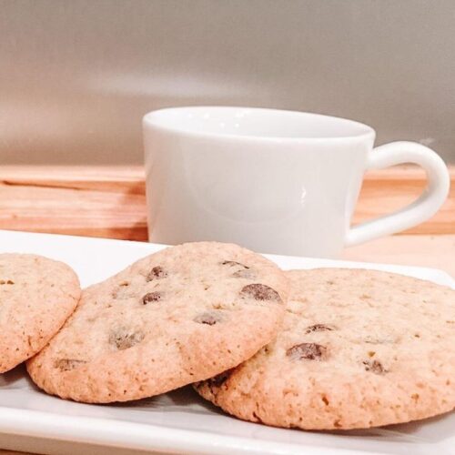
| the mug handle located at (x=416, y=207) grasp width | 31 millimetres |
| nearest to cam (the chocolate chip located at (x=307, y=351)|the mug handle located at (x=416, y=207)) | The chocolate chip |
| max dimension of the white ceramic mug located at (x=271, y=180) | 107 millimetres |
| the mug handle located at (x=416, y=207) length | 47 millimetres |
